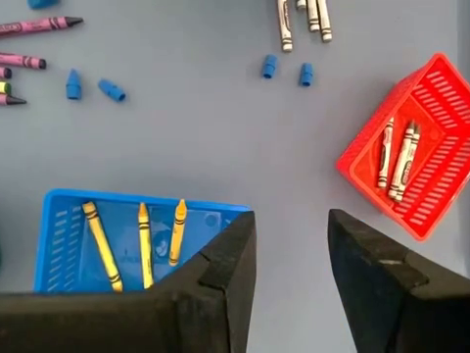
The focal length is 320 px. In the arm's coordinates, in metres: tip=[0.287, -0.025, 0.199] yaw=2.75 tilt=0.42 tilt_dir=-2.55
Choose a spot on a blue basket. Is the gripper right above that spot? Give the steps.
Blue basket: at (62, 240)
Going straight down, the gripper lands at: (222, 191)
Offset right in the image ≈ -0.128 m
Offset up in the image ≈ -0.035 m
Image right, in the arm's axes = (cos(yaw), sin(yaw)) = (cos(2.75), sin(2.75)) = (-0.924, 0.382)
Image up, in the arm's axes = (-sin(yaw), cos(yaw)) = (-0.382, -0.924)
Move = offset right × image right + offset up × image up = -0.128 × (-0.924, 0.382) + (-0.035) × (-0.382, -0.924) = (0.132, -0.017) m
Goal = tip + move = (0.287, -0.025) + (0.132, -0.017) = (0.419, -0.042) m
Distance to move = √(0.132² + (-0.017)²) = 0.133 m
Lined up (within 0.02 m)? 0.133 ≥ 0.02, so no
